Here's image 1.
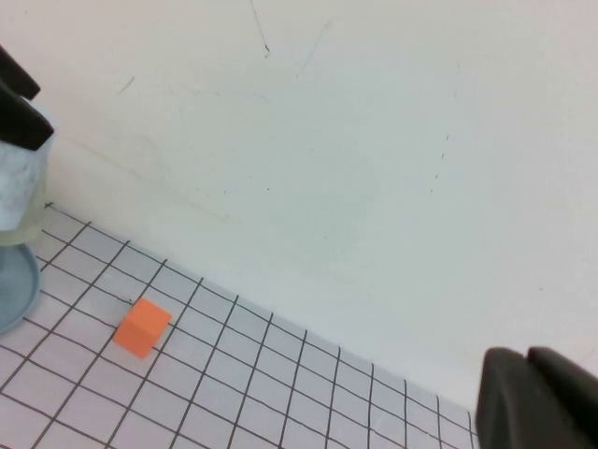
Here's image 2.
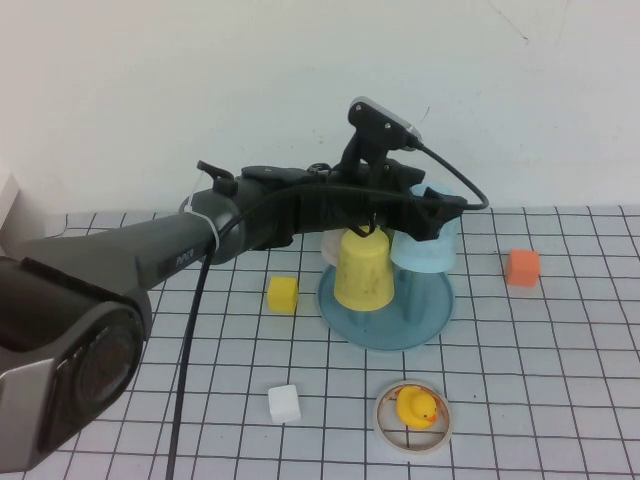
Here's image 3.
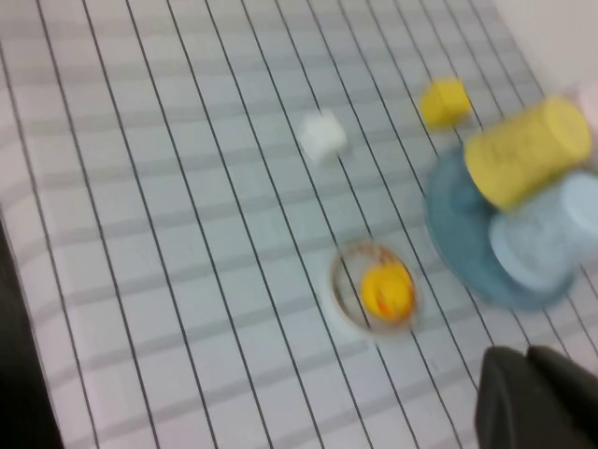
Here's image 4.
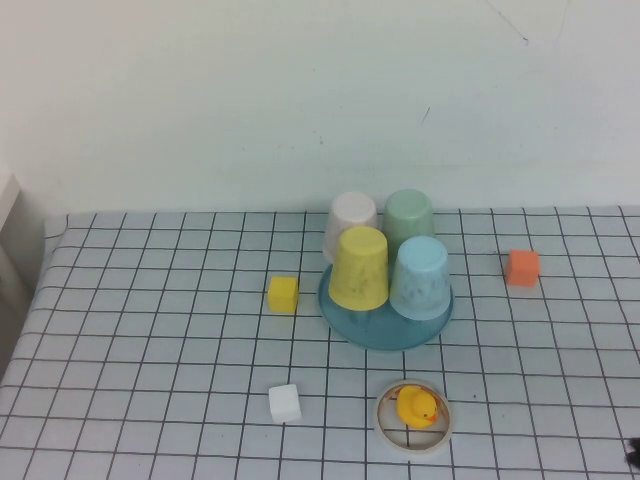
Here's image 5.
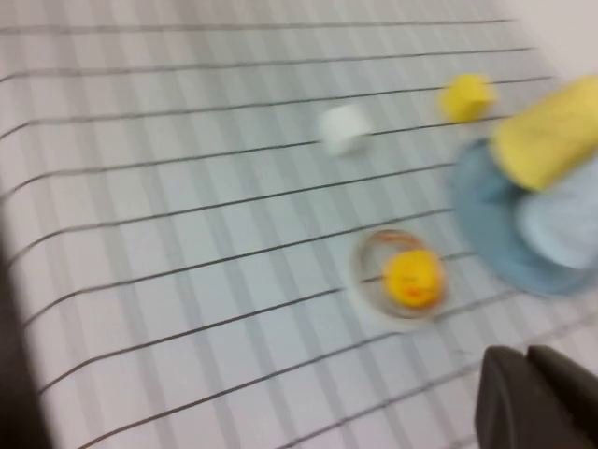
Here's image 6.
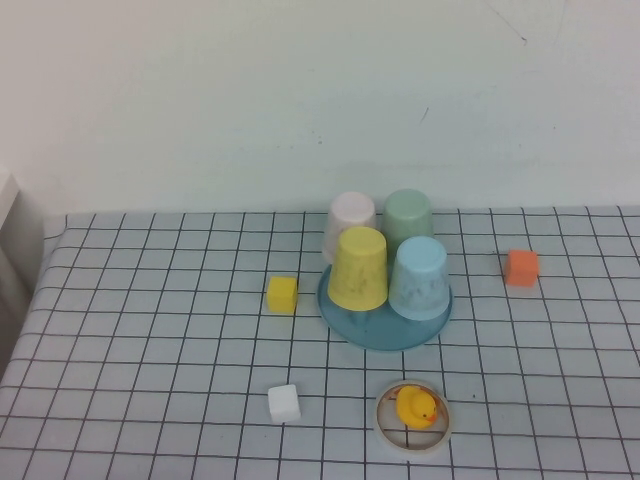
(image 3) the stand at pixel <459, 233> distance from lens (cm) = 51.4
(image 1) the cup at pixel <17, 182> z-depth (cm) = 36.9
